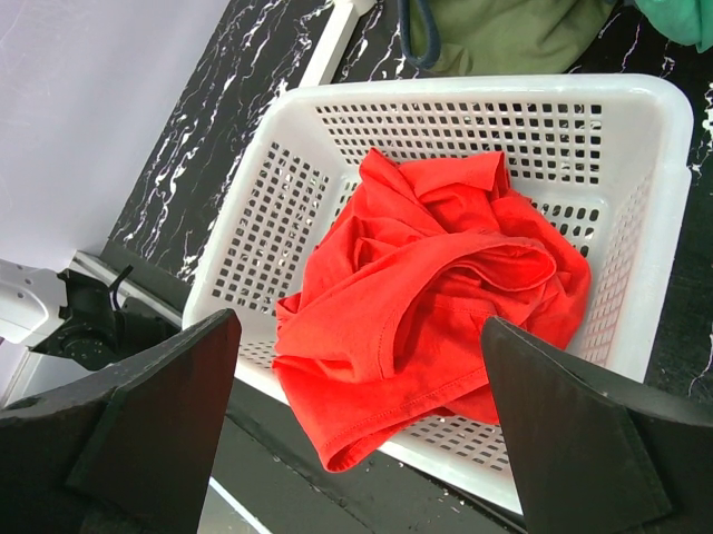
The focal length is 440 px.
fingertip plane to the green garment at (488, 36): 33cm
the white basket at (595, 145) lateral side relative to the gripper: right
TCP lateral offset to the green garment at (488, 36): right: 12cm
the white basket distance along gripper axis: 19cm
